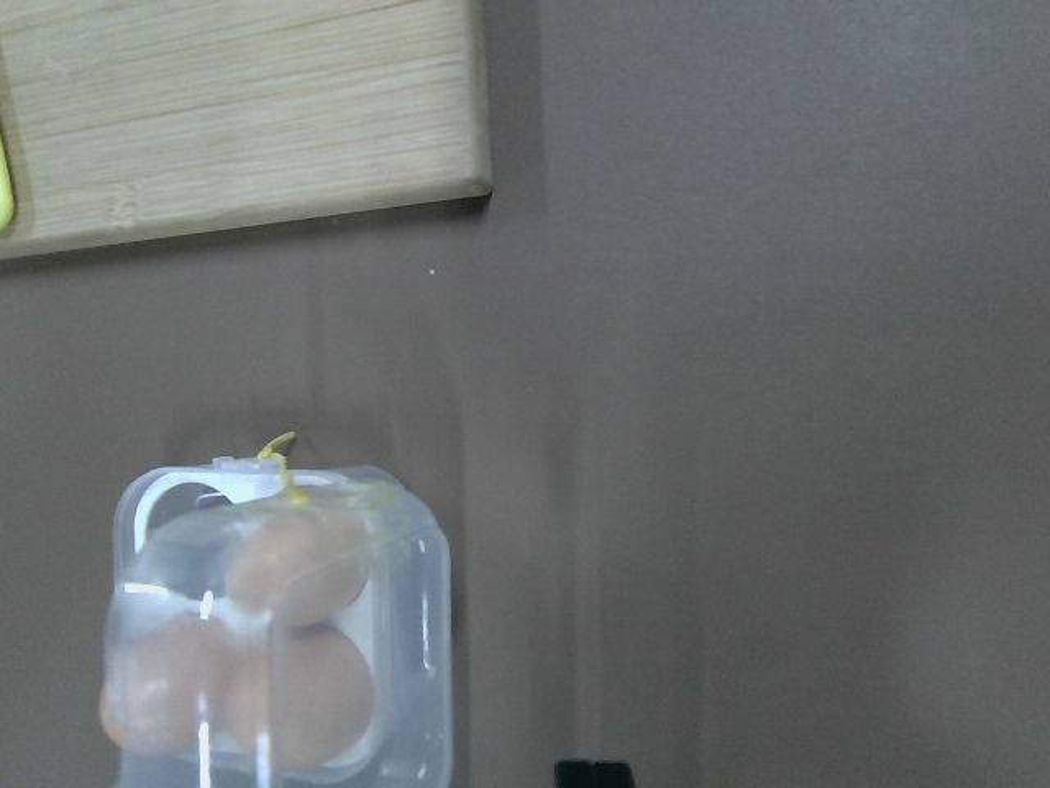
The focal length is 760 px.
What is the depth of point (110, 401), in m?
0.314
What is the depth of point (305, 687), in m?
0.234
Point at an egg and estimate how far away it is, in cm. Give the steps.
Position in the image: (322, 690)
Opposite edges: (228, 728), (369, 674)
Apparent size = sqrt((369 - 228)^2 + (728 - 674)^2) = 151 px
Physical size: about 4.5 cm
Depth = focal length * physical size / apparent size = 760 * 4.5 / 151 = 22.6 cm
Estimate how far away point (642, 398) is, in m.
0.254
